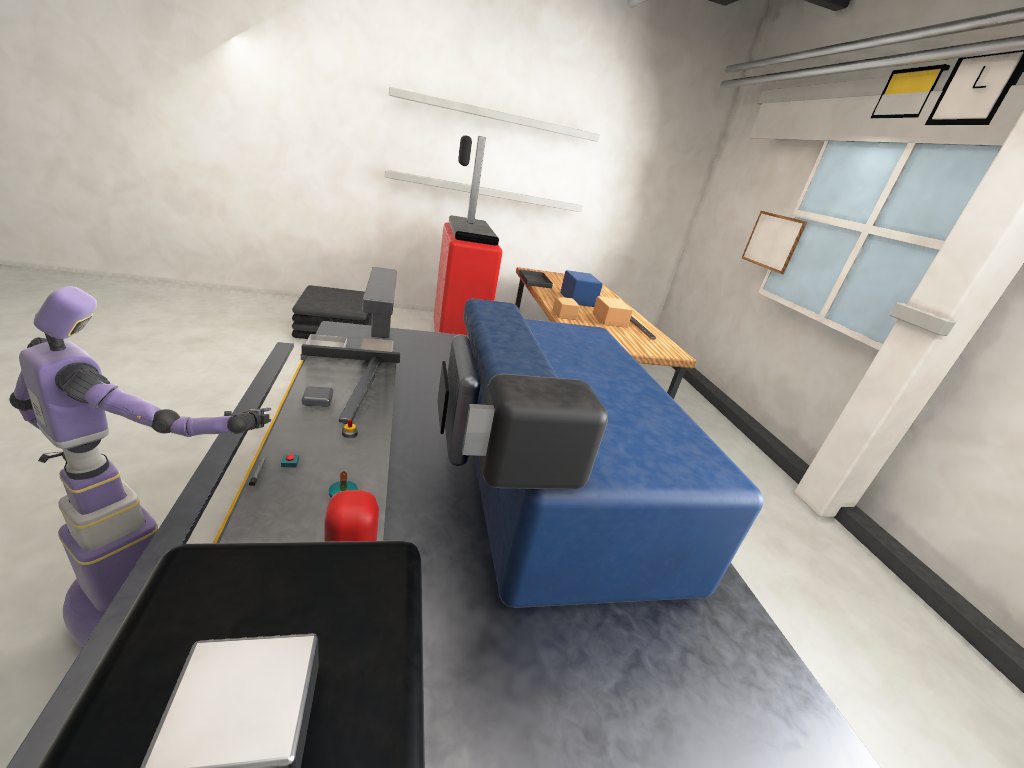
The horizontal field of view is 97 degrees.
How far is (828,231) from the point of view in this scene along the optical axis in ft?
13.164

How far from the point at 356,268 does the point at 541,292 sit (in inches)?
98.64

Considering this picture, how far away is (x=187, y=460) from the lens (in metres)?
2.948

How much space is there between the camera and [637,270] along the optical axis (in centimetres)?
648.7

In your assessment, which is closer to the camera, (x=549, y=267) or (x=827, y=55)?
(x=827, y=55)

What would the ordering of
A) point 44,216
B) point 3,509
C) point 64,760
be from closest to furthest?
point 64,760 → point 3,509 → point 44,216

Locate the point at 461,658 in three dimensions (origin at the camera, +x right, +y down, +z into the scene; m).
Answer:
(-0.144, 0.784, 1.298)

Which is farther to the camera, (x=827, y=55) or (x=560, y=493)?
(x=827, y=55)

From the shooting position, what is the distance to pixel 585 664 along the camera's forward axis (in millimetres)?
1349

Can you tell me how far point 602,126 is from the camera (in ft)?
18.032

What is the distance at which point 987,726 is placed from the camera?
2332mm

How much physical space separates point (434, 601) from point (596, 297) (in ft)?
12.337

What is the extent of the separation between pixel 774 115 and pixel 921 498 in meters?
3.850

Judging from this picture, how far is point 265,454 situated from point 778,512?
144.40 inches

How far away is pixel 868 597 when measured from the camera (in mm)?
2981

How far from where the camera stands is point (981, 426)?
10.002ft

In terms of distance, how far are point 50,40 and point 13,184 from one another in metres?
1.503

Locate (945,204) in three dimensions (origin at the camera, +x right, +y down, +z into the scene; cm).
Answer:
(300.6, -124.5, 315.3)

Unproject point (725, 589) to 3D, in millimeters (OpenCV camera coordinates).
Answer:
(800, 770, 1703)

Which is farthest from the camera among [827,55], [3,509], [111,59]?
[111,59]

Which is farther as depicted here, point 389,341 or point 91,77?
point 91,77

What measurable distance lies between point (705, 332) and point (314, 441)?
5.220 m

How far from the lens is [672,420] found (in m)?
1.739
